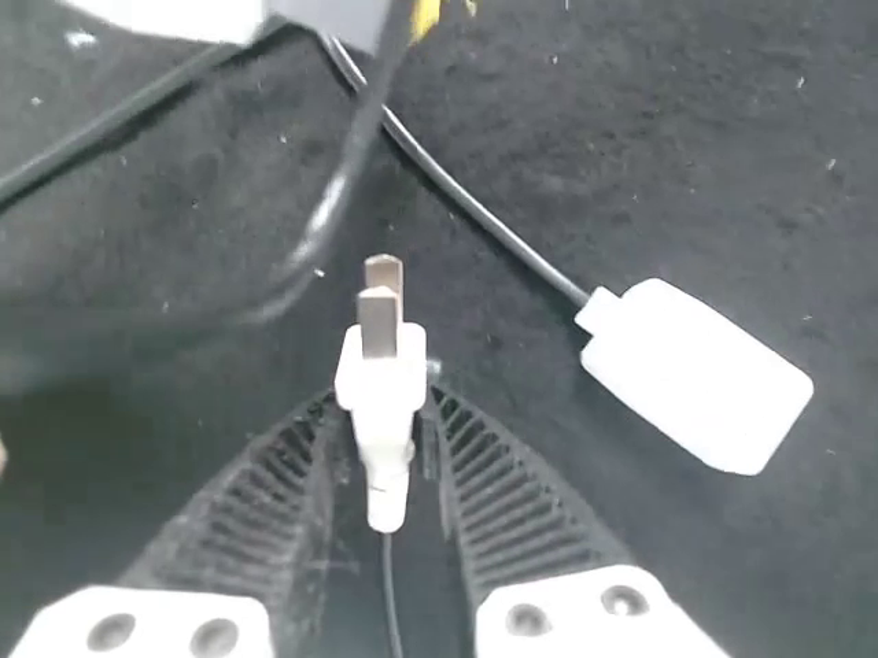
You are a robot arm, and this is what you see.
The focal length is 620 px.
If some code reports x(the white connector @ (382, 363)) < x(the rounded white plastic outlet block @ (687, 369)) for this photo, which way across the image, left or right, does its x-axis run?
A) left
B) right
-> B
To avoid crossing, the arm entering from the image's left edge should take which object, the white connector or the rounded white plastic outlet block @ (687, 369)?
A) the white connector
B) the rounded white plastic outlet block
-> A
